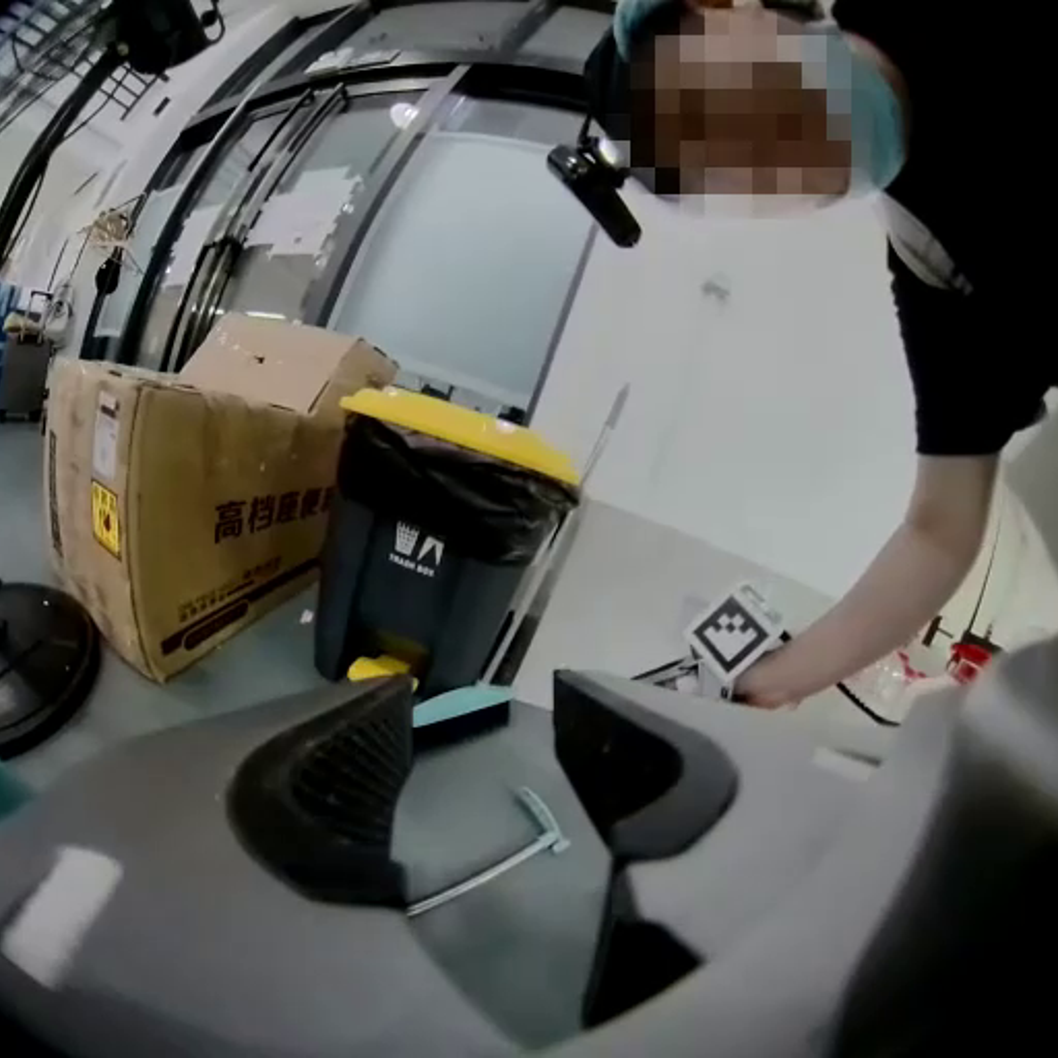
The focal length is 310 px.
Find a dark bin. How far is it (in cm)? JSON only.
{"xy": [449, 496], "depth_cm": 40.7}
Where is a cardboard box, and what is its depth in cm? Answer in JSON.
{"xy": [211, 561], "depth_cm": 44.6}
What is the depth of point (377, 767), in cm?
6.9
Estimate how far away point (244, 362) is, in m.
0.607
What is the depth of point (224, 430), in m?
0.390
